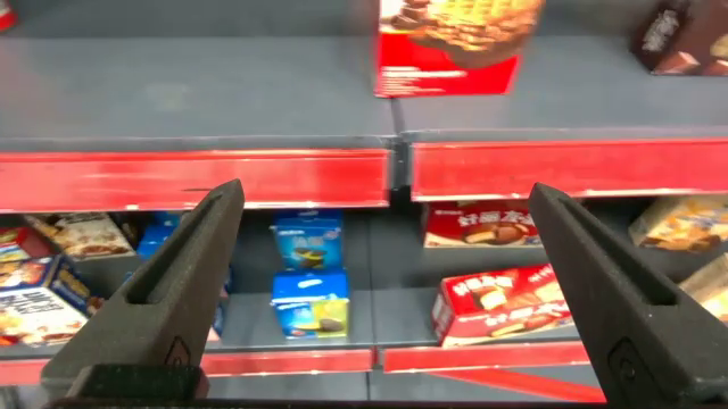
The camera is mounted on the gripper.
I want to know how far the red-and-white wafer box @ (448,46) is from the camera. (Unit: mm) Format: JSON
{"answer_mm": 243}
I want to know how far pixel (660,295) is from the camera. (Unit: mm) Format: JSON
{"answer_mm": 78}
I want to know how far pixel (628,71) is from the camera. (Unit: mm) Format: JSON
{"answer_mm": 298}
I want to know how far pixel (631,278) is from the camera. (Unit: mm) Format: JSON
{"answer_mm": 83}
